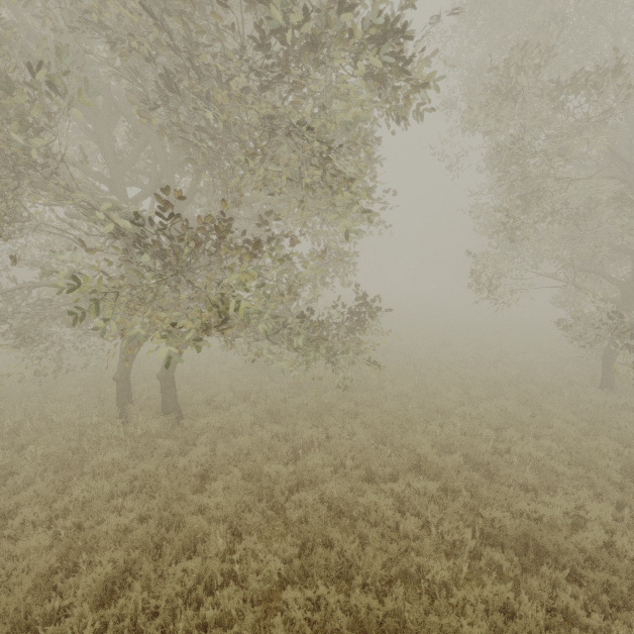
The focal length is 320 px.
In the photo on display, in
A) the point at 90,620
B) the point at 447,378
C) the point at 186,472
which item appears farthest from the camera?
the point at 447,378

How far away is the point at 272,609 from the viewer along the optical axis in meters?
4.72

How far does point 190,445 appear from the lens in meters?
8.28

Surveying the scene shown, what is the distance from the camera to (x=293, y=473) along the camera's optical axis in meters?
7.15

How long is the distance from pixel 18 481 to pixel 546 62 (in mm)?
16098

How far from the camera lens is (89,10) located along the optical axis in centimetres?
484

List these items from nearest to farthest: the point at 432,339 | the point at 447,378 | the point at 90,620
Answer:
the point at 90,620
the point at 447,378
the point at 432,339

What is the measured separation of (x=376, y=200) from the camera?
10.1m

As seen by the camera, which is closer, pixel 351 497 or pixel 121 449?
pixel 351 497

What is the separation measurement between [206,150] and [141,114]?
1.16m

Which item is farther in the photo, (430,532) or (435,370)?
(435,370)

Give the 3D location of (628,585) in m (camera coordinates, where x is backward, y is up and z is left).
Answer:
(-4.75, -3.91, -4.54)

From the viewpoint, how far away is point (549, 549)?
17.4 feet

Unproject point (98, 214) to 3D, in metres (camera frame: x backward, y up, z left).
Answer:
(-4.29, 1.36, 2.92)

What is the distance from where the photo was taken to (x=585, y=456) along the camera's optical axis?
7880mm

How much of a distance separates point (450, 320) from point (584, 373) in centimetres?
1341

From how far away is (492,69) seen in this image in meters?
8.25

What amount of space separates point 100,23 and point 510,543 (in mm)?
11036

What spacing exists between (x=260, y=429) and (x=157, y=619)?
5344 mm

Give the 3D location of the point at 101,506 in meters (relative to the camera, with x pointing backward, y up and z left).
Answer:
(-6.08, -3.57, 4.07)

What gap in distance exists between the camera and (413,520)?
6.06 meters
